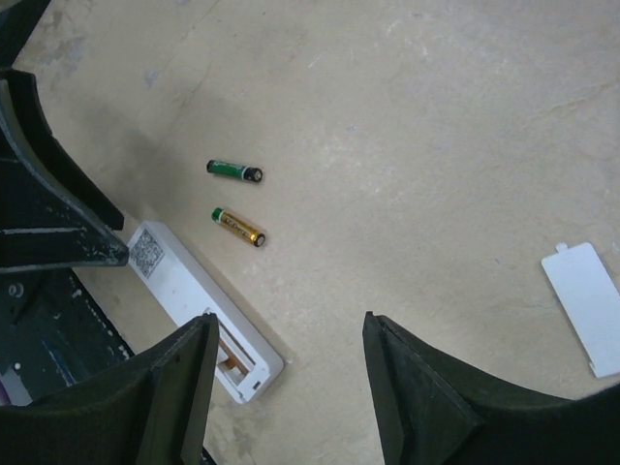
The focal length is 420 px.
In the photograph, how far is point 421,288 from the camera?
0.242 meters

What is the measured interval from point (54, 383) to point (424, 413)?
1.242ft

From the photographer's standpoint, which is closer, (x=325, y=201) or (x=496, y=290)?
(x=496, y=290)

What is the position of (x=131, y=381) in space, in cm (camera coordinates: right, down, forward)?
(-3.3, 2.8, 7.7)

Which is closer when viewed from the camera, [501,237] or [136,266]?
[501,237]

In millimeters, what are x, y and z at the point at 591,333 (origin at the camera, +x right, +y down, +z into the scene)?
(136, 49, 206)

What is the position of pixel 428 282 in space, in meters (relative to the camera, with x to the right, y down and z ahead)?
(0.067, 0.028, 0.241)

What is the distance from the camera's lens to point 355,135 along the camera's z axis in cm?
26.7

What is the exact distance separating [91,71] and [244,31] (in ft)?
0.544

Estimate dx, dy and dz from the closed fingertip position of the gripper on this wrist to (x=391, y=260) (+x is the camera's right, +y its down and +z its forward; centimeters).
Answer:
(5.5, -1.2, 10.3)

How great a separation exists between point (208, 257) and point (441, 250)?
0.162 meters

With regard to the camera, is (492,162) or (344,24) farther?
(344,24)

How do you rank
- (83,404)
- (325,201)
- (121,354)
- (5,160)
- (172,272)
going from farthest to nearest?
(121,354), (172,272), (325,201), (5,160), (83,404)

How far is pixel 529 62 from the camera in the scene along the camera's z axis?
22.9 centimetres

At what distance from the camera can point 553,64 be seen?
0.224 m

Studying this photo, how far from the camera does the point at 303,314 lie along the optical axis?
27.1cm

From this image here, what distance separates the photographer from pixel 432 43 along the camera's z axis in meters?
0.252

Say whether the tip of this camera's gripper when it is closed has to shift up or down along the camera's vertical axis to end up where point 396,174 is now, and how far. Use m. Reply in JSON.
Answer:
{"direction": "up", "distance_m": 0.063}

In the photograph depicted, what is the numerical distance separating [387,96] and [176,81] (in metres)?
0.173

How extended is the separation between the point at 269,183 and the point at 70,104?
9.32 inches

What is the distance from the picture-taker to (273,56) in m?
0.297

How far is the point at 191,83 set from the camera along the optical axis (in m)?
0.326

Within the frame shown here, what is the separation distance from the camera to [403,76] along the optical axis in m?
0.257

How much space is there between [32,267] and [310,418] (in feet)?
0.618

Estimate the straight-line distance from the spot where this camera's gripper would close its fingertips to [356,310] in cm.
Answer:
11.6

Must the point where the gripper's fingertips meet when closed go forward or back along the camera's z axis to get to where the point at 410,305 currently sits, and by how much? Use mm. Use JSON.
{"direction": "forward", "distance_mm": 96}

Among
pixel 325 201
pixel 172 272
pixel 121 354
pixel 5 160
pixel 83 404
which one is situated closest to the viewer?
pixel 83 404
